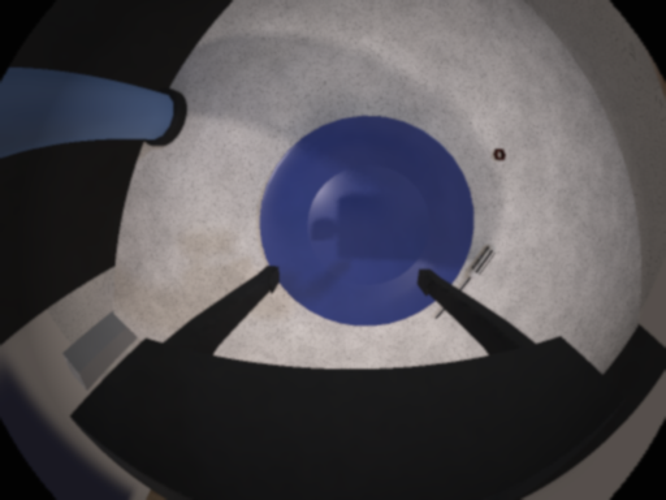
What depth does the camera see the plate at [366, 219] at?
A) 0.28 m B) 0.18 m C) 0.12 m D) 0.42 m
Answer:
A)
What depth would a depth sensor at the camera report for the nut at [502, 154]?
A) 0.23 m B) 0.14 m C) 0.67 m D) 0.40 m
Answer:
A)
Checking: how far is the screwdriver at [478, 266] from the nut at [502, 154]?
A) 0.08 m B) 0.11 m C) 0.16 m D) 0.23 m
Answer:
C)
